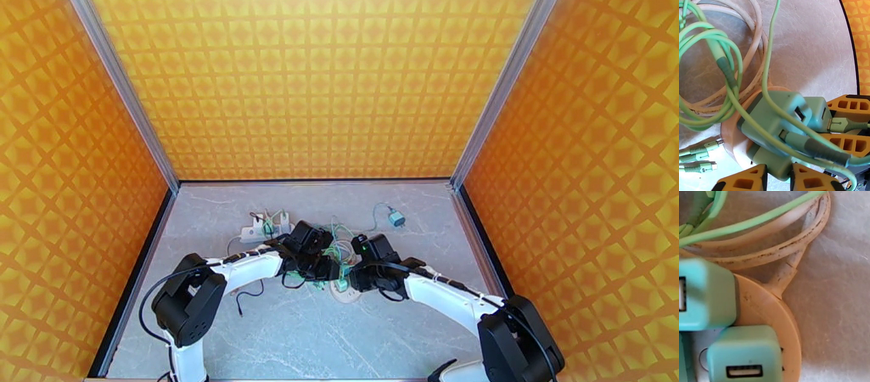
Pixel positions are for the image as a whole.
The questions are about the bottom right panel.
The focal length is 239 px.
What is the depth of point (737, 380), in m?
0.073
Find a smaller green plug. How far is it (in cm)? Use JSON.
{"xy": [743, 367], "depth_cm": 7.5}
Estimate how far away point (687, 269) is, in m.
0.082
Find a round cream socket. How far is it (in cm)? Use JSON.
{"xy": [769, 305], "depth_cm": 10.6}
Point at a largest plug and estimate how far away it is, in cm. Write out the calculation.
Pixel: (681, 294)
Endpoints: (681, 259), (681, 331)
Size in pixels = 331 - 259 = 72 px
True size ≈ 2.6 cm
Depth = focal length · true size / size in pixels = 239 · 2.6 / 72 = 8.6 cm
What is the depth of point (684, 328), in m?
0.081
